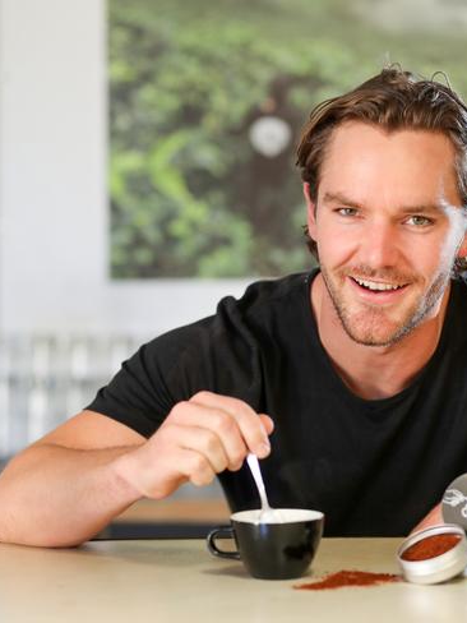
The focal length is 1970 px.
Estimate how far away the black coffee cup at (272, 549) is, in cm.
142.9
